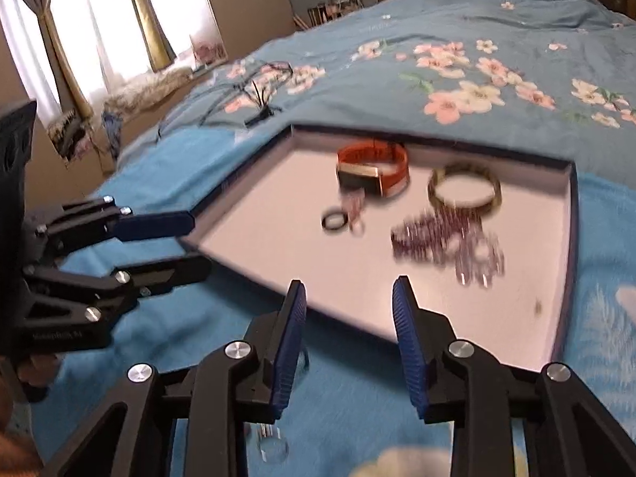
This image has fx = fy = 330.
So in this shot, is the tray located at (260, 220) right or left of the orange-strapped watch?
left
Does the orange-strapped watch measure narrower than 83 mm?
yes
